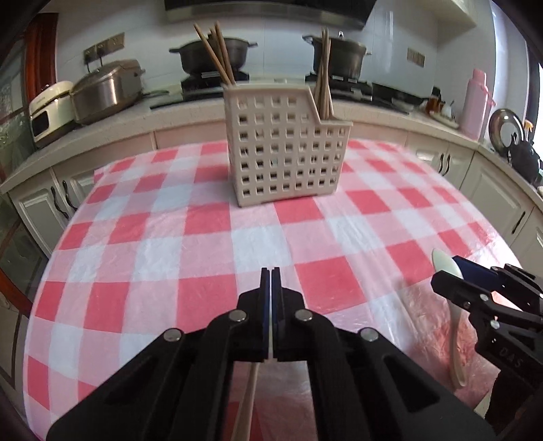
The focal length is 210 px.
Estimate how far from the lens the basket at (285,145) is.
22.3 cm

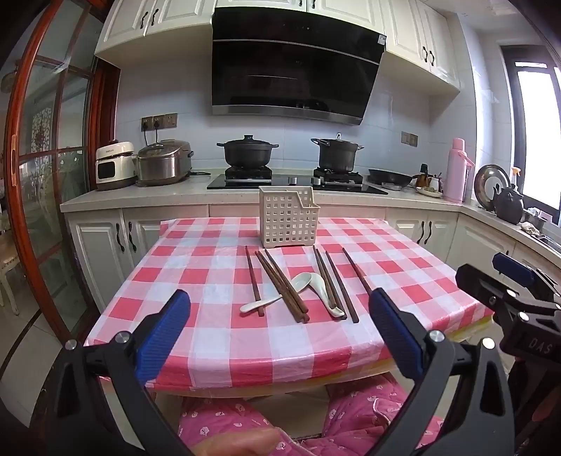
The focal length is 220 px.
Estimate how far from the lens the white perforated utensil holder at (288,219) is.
54.5 cm

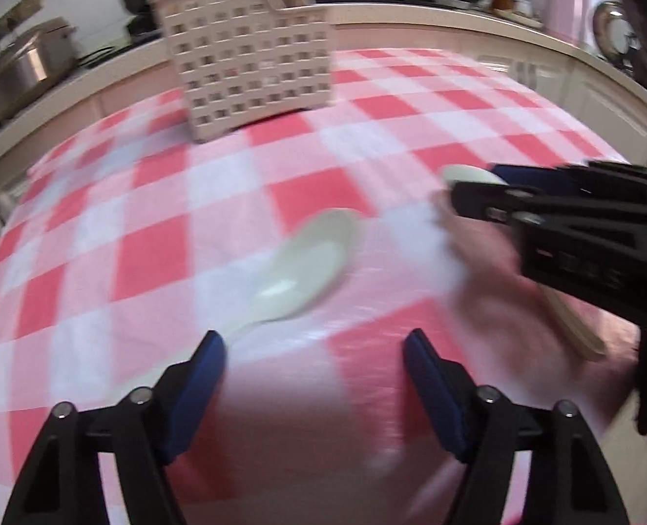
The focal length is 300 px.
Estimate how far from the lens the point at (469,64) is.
41.7 cm

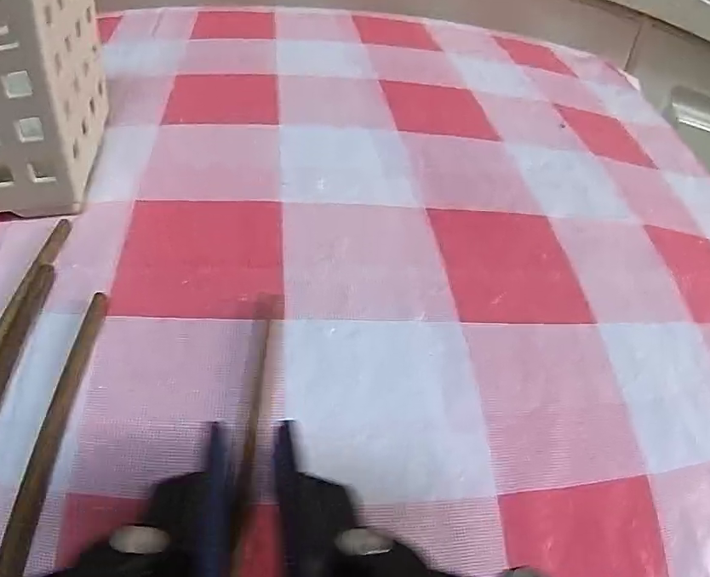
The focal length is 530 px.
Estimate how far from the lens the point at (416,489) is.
13.0 cm

